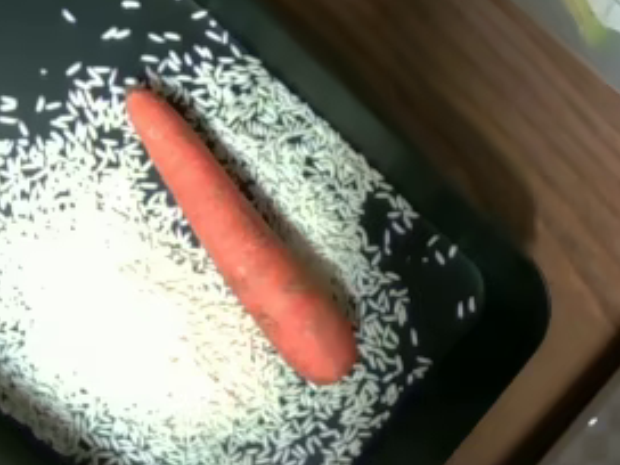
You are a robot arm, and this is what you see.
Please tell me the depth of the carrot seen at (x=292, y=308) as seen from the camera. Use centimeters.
27.7 centimeters.

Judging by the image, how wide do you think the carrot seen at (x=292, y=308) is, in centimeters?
2.3 centimeters.

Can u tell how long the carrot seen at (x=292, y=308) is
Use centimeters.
13.5 centimeters.

